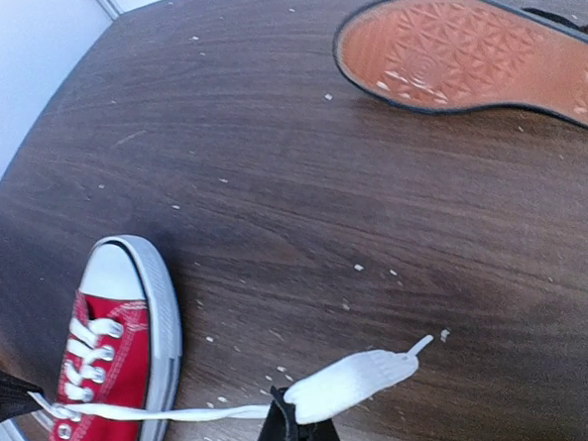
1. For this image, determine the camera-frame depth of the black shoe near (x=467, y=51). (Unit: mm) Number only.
184
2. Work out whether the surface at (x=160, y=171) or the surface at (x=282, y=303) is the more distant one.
surface at (x=160, y=171)
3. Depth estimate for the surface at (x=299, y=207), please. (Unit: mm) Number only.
235
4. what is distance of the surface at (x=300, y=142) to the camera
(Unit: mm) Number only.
260
